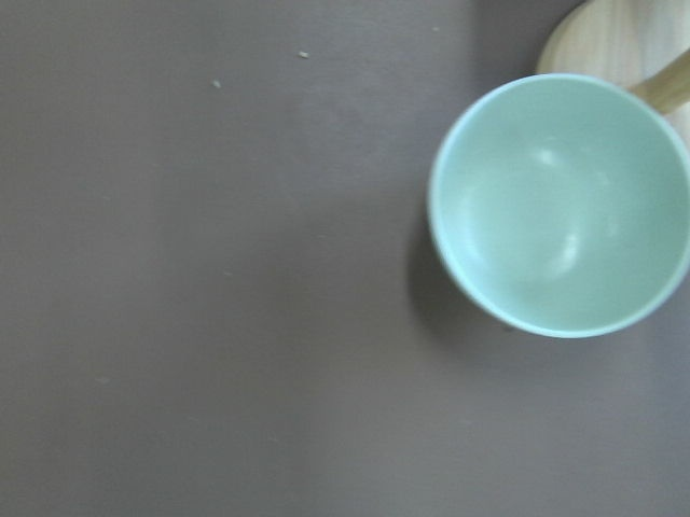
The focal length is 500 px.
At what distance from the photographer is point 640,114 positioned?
25.7 centimetres

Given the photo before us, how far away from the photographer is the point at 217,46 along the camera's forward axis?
0.32 metres

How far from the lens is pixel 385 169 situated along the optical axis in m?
0.31

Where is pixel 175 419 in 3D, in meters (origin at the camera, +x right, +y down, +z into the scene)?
(-0.097, 0.093, 0.284)

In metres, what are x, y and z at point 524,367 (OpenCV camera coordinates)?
(0.105, 0.065, 0.293)

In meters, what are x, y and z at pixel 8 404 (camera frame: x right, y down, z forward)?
(-0.193, 0.084, 0.283)

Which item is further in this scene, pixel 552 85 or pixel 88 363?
pixel 88 363

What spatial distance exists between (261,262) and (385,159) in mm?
99

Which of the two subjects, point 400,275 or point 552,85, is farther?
point 400,275

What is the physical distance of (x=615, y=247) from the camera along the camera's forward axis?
277mm

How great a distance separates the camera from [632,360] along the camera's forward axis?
295 millimetres

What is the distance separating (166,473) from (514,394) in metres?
0.20

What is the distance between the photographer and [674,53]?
0.31m

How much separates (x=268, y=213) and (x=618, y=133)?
201 millimetres

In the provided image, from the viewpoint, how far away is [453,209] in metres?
0.28

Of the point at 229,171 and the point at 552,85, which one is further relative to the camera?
the point at 229,171

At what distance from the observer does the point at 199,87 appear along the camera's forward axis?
0.31 meters

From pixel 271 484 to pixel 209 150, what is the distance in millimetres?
200

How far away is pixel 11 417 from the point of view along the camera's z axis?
0.28 m

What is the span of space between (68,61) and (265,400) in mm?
243

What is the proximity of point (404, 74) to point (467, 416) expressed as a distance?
21.2cm
